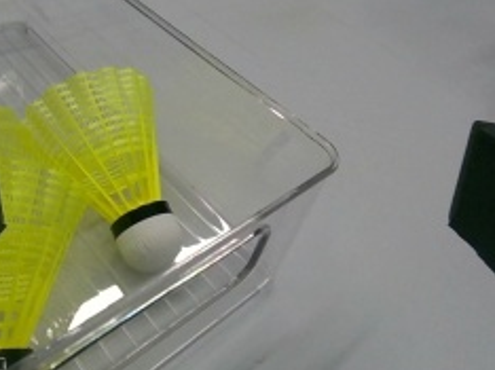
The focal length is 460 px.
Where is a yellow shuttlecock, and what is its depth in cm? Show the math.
Location: (89, 117)
Endpoints: (69, 78), (181, 232)
Size in pixels = √((181 - 69)² + (232 - 78)²) = 190 px
Actual size ≈ 7.7 cm
Distance from the camera = focal length · actual size / size in pixels = 460 · 7.7 / 190 = 18.6 cm
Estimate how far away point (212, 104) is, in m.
0.195
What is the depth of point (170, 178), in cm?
23.9
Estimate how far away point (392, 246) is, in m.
0.235
